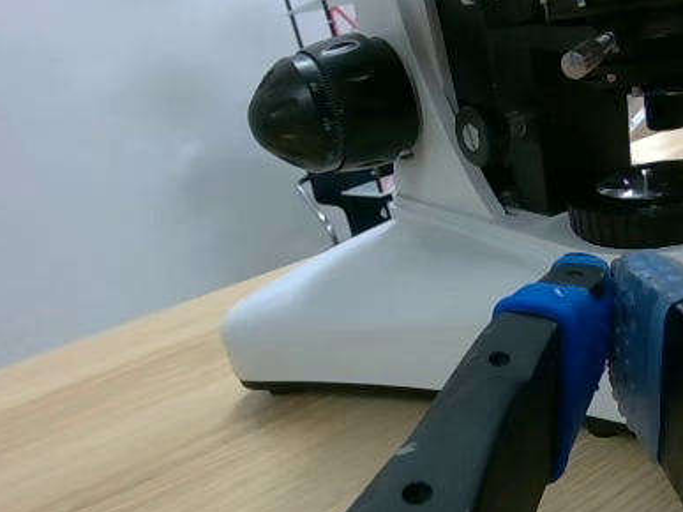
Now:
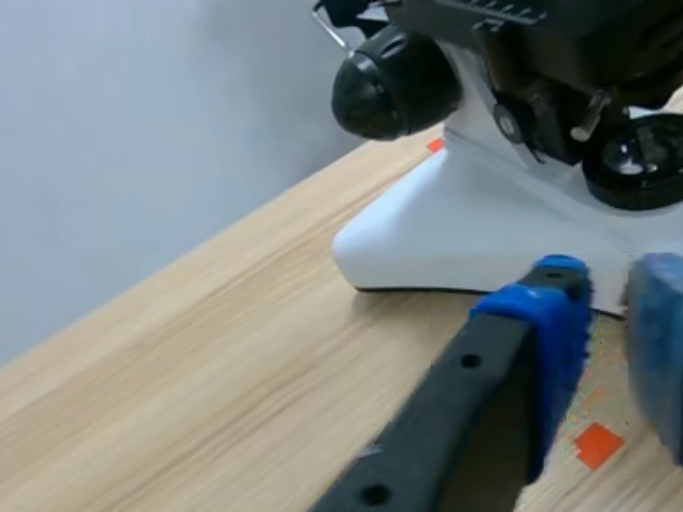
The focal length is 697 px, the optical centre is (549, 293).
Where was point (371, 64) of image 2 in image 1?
[311, 64]
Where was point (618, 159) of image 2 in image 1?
[617, 189]
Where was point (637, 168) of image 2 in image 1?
[643, 196]
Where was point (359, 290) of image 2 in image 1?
[247, 387]
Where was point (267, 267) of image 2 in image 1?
[142, 366]
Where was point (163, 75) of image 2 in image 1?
[127, 224]
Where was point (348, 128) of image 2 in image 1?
[265, 138]
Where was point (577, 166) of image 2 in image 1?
[561, 215]
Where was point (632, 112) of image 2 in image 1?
[635, 166]
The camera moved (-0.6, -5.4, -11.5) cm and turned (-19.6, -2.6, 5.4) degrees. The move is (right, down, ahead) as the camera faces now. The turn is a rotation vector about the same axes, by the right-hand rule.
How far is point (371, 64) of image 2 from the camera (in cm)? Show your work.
In image 1: (311, 64)
Lens distortion: small
Without the rotation = (311, 64) rotated by (19.6, 2.6, -5.4) degrees = (268, -211)
Shift in y = -211 − 64 = -275 px
Pixels from centre = -211 − 293 = -504 px
Depth = (focal length × move down − pixels from centre × move ahead) / shift = (697 × (-5.4) − (-504) × (-11.5)) / (-275) = (-3763.8 − 5796) / (-275) = -9559.8 / (-275) = 34.8 cm
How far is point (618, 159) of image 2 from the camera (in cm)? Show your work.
In image 1: (617, 189)
Lens distortion: small
Without the rotation = (617, 189) rotated by (19.6, 2.6, -5.4) degrees = (636, -89)
Shift in y = -89 − 159 = -248 px
Pixels from centre = -89 − 293 = -382 px
Depth = (focal length × move down − pixels from centre × move ahead) / shift = (697 × (-5.4) − (-382) × (-11.5)) / (-248) = (-3763.8 − 4393) / (-248) = -8156.8 / (-248) = 32.9 cm
